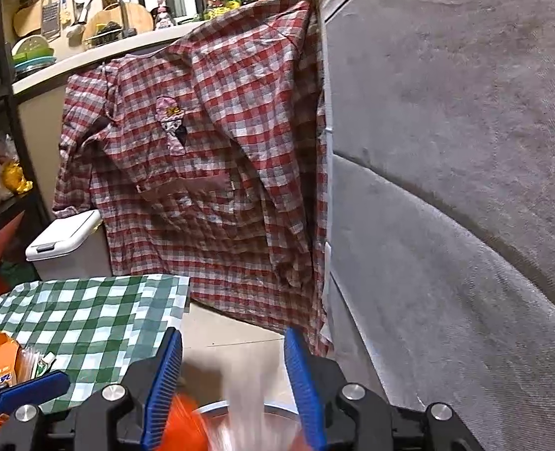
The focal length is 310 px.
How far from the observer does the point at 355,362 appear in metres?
0.377

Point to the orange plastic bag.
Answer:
(182, 440)

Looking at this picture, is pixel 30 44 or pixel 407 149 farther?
pixel 30 44

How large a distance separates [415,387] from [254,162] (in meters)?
0.423

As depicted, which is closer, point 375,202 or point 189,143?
point 375,202

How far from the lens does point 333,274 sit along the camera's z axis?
48.1 cm

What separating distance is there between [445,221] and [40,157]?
1.019m

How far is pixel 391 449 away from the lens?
5.3 centimetres

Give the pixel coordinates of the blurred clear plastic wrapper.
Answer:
(244,437)

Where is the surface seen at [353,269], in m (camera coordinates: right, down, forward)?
(0.099, 0.054, 0.382)

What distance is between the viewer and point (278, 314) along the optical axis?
769 mm

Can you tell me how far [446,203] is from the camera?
18.4 cm

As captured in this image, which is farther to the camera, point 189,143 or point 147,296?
point 189,143

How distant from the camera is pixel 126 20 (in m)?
0.943

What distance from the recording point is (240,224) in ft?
2.253

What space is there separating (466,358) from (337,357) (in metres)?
0.332

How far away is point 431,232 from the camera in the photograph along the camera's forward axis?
0.206 metres

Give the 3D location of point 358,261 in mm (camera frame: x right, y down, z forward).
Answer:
(101, 42, 366)
